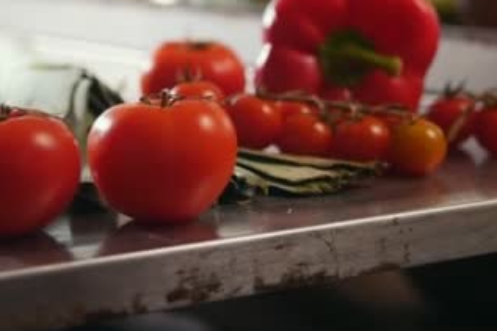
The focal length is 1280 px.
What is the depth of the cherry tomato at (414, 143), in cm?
96.5
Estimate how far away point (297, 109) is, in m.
1.006
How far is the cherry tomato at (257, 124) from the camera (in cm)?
97.2
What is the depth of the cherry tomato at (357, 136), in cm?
95.8
